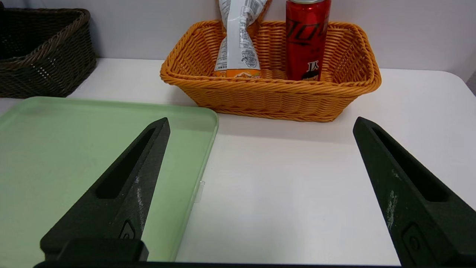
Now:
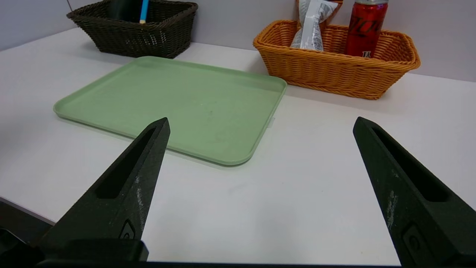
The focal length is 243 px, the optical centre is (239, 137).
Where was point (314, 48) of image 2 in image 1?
[246, 65]
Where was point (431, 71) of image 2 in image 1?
[390, 63]
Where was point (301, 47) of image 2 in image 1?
[228, 65]
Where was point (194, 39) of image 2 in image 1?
[101, 53]
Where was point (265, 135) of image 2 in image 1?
[194, 216]
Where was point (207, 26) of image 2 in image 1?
[112, 37]
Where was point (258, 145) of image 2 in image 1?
[183, 238]
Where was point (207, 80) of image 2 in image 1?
[116, 126]
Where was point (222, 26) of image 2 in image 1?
[131, 36]
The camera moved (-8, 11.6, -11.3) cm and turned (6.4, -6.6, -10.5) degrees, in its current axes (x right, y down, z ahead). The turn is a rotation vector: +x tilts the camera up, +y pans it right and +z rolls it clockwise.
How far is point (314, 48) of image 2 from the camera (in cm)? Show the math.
In image 1: (246, 65)
Lens distortion: small
Corrected for the turn = (246, 65) rotated by (-6.4, 6.6, 10.5) degrees = (284, 98)
Shift in y = 98 - 48 = 50 px
Pixels from centre = 98 - 137 = -39 px
Depth = (focal length * move down - pixels from centre * move ahead) / shift = (243 * 11.6 - (-39) * (-11.3)) / 50 = (2818.8 - 440.7) / 50 = 2378.1 / 50 = 47.6 cm
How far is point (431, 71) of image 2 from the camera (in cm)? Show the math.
In image 1: (390, 63)
Lens distortion: small
Corrected for the turn = (390, 63) rotated by (-6.4, 6.6, 10.5) degrees = (437, 120)
Shift in y = 120 - 71 = 49 px
Pixels from centre = 120 - 137 = -17 px
Depth = (focal length * move down - pixels from centre * move ahead) / shift = (243 * 11.6 - (-17) * (-11.3)) / 49 = (2818.8 - 192.1) / 49 = 2626.7 / 49 = 53.6 cm
